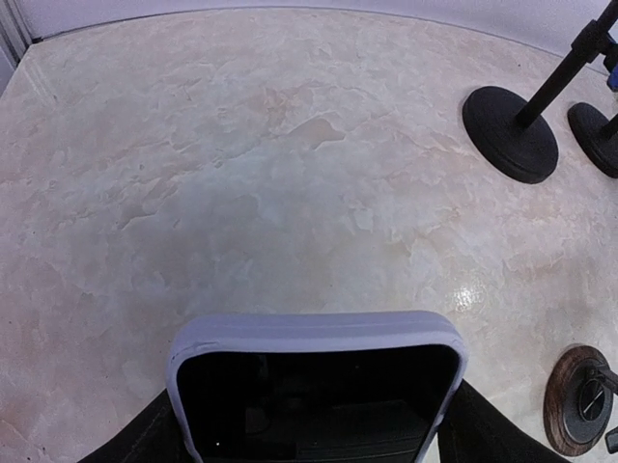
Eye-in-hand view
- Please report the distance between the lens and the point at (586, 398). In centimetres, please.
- roughly 18.1 centimetres
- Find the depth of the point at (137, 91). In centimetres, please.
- roughly 25.6 centimetres
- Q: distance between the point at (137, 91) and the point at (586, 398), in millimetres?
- roughly 452 millimetres
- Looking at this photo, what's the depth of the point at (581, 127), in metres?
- roughly 0.309 metres
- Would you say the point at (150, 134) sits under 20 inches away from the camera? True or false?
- true
